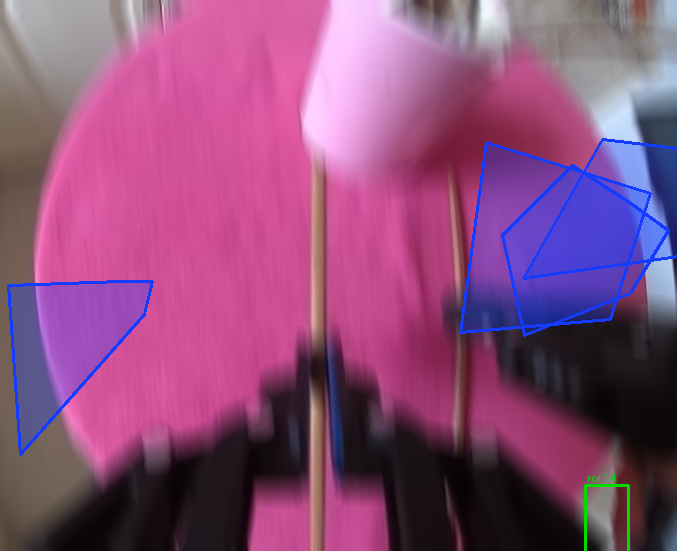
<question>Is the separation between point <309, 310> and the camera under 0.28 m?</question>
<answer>Yep.</answer>
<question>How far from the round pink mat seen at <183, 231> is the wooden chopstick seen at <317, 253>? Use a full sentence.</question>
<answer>The round pink mat seen at <183, 231> lies at a distance from the wooden chopstick seen at <317, 253> of about 0.066 m.</answer>
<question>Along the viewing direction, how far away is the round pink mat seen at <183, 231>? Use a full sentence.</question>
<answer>The photo places the round pink mat seen at <183, 231> at a depth of 0.146 m.</answer>
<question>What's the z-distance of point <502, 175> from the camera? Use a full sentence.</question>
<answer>Measured from the camera, point <502, 175> is 0.212 m away.</answer>
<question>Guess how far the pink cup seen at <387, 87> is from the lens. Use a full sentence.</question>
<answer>The distance between the lens and the pink cup seen at <387, 87> is 0.116 m.</answer>
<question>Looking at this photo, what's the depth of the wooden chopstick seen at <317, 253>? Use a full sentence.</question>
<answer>Measured from the camera, the wooden chopstick seen at <317, 253> is 0.153 m away.</answer>
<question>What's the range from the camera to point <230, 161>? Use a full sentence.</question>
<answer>The distance from the camera to point <230, 161> is 0.161 m.</answer>
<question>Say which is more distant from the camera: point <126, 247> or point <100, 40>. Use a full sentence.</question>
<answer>Out of point <126, 247> and point <100, 40>, the one further from the camera is point <100, 40>.</answer>
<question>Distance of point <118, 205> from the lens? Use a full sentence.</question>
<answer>In this image, the depth of point <118, 205> is roughly 0.139 m.</answer>
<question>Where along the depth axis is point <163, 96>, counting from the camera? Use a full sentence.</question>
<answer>Along the camera's viewing axis, point <163, 96> is 0.159 m out.</answer>
